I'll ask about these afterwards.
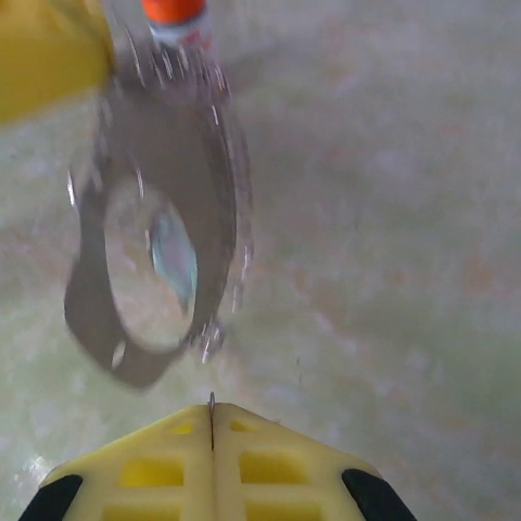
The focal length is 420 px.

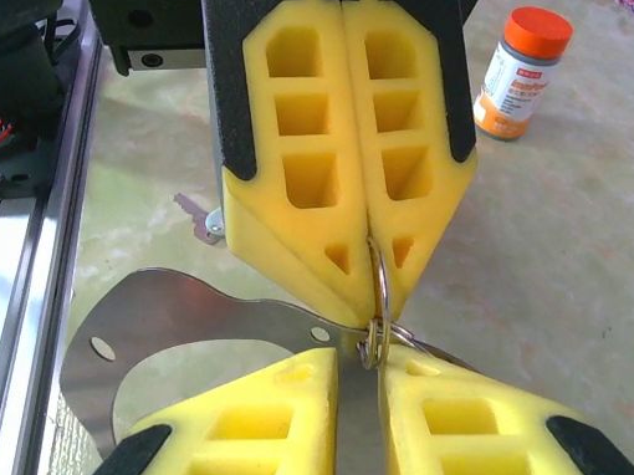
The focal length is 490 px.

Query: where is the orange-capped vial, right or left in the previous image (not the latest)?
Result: left
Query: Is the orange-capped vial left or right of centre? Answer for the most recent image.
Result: right
